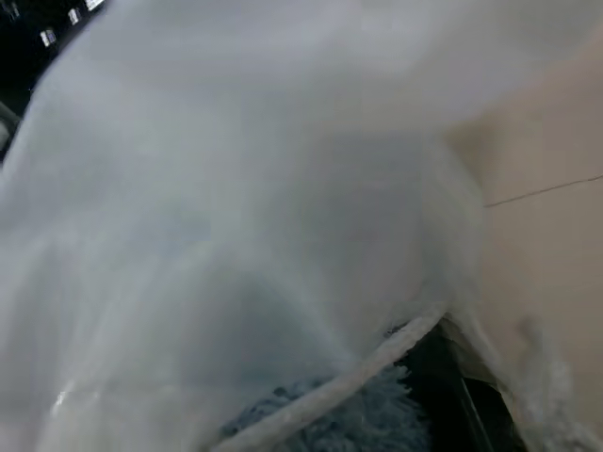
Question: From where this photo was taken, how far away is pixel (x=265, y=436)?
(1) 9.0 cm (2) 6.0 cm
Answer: 2

